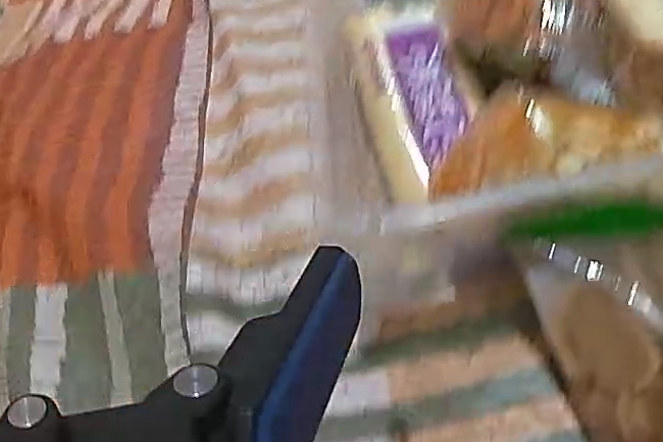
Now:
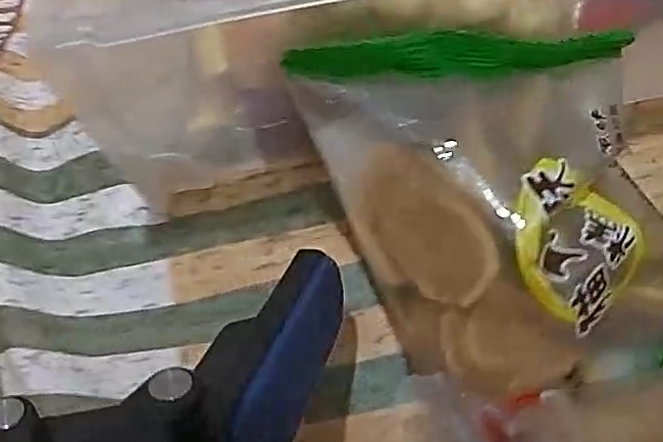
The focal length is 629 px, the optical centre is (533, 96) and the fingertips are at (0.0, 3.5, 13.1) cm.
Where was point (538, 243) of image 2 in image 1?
out of view
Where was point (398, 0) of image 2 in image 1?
[583, 193]
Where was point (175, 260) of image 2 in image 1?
[390, 370]
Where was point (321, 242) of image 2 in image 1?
[510, 351]
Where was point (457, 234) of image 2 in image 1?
[631, 343]
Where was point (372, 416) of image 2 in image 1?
out of view
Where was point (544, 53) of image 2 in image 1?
out of view
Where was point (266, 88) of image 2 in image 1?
[480, 247]
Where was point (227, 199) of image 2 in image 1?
[428, 322]
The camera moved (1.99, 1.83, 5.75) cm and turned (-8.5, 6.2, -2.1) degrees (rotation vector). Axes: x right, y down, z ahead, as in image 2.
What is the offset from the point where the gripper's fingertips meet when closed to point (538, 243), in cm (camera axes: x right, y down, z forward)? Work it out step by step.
Same point in image 1: out of view, so can't triangulate
Depth by eye ≈ 10.6 cm
Right of the camera = (x − centre x) × depth / focal length = (538 − 533) × 10.6 / 629 = 0.1 cm
Down from the camera = (y − centre y) × depth / focal length = (243 − 96) × 10.6 / 629 = 2.5 cm
Offset = (right, down, depth) − fingertips = (0.1, 2.5, 10.6) − (0.0, 3.5, 13.1) = (0.1, -1.0, -2.5) cm
Is that point where the fingertips would close? maybe
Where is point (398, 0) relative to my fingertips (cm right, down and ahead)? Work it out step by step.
Same point in image 1: (583, 193)
Lens distortion: small
With the camera's turn undone = (583, 193) rotated by (8.5, -6.2, 2.1) degrees = (513, 99)
Disparity in x = 513 − 398 = 115 px
Pixels from centre = 513 − 533 = -20 px
Depth = (focal length × move right − pixels from centre × move ahead) / disparity = (629 × 1.99 − (-20) × 5.75) / 115 = (1251.71 − (-115)) / 115 = 1366.71 / 115 = 11.9 cm
Right of the camera = (x − centre x) × depth / focal length = (398 − 533) × 11.9 / 629 = -2.6 cm
Down from the camera = (y − centre y) × depth / focal length = (0 − 96) × 11.9 / 629 = -1.8 cm
Offset = (right, down, depth) − fingertips = (-2.6, -1.8, 11.9) − (0.0, 3.5, 13.1) = (-2.6, -5.3, -1.2) cm
Is that point where the fingertips would close? no
